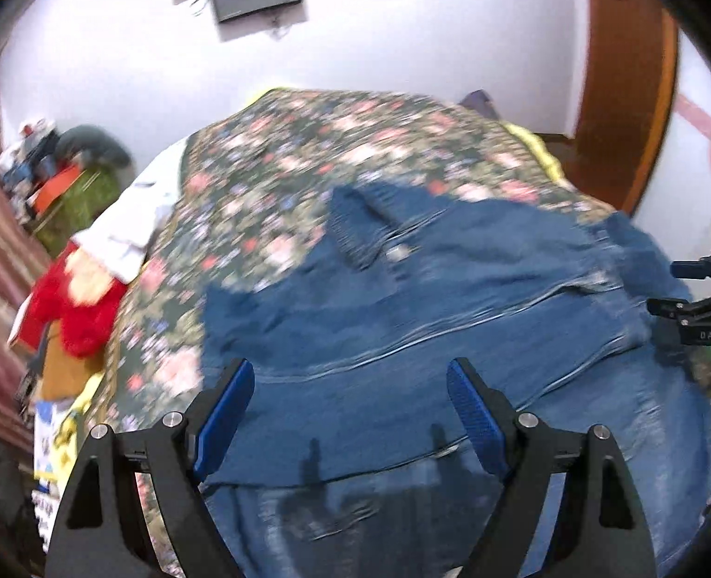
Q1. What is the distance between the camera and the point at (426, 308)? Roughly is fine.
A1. About 26 cm.

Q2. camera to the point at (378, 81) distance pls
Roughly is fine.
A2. 120 cm or so.

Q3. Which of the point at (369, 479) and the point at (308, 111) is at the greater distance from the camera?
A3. It would be the point at (308, 111).

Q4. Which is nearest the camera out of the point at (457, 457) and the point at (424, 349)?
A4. Looks like the point at (457, 457).

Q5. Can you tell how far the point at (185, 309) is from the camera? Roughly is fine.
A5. It's 31 cm away.

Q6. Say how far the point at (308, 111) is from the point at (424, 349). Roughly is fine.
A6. Around 62 cm.

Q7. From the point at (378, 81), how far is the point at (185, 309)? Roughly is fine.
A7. ~146 cm

